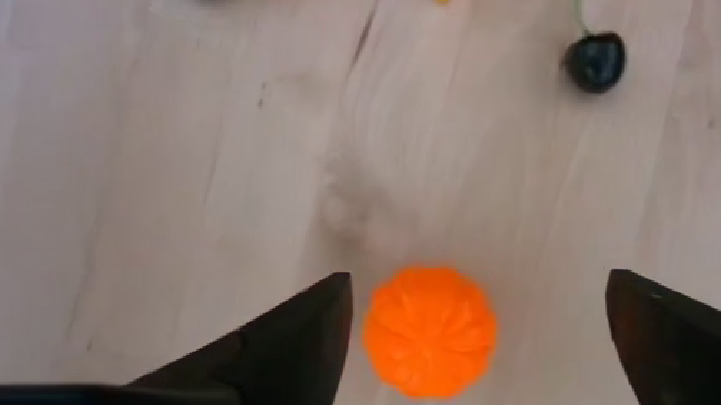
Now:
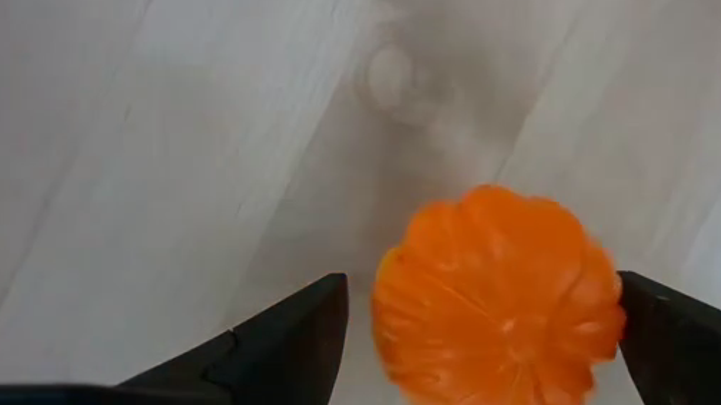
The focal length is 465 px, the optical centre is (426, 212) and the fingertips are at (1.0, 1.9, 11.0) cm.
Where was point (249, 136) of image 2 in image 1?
[267, 262]
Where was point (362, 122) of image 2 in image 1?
[326, 241]
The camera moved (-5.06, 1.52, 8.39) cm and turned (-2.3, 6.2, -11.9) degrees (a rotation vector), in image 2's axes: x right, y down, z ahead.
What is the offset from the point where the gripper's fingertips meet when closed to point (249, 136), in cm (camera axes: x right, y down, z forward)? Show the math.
In image 1: (267, 262)
Lens distortion: small
With the camera's turn undone = (267, 262) rotated by (2.3, -6.2, 11.9) degrees = (204, 205)
Disparity in y = 205 - 136 = 69 px
Pixels from centre = 205 - 212 = -7 px
Depth = (focal length · move down - pixels from centre · move ahead) / disparity = (465 · 1.52 - (-7) · 8.39) / 69 = (706.8 - (-58.73)) / 69 = 765.53 / 69 = 11.1 cm
Right of the camera = (x - centre x) · depth / focal length = (249 - 426) · 11.1 / 465 = -4.2 cm
Down from the camera = (y - centre y) · depth / focal length = (136 - 212) · 11.1 / 465 = -1.8 cm
Offset = (right, down, depth) - fingertips = (-4.2, -1.8, 11.1) - (1.0, 1.9, 11.0) = (-5.2, -3.7, 0.1) cm
Is that point where the fingertips would close? no
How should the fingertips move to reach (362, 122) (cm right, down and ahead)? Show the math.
In image 1: (326, 241)
Lens distortion: small
With the camera's turn undone = (326, 241) rotated by (2.3, -6.2, 11.9) degrees = (270, 196)
Disparity in x = 270 - 362 = -92 px
Pixels from centre = 270 - 426 = -156 px
Depth = (focal length · move right - pixels from centre · move ahead) / disparity = (465 · (-5.06) - (-156) · 8.39) / (-92) = (-2352.9 - (-1308.84)) / (-92) = -1044.06 / (-92) = 11.3 cm
Right of the camera = (x - centre x) · depth / focal length = (362 - 426) · 11.3 / 465 = -1.6 cm
Down from the camera = (y - centre y) · depth / focal length = (122 - 212) · 11.3 / 465 = -2.2 cm
Offset = (right, down, depth) - fingertips = (-1.6, -2.2, 11.3) - (1.0, 1.9, 11.0) = (-2.6, -4.1, 0.3) cm
Is that point where the fingertips would close? no
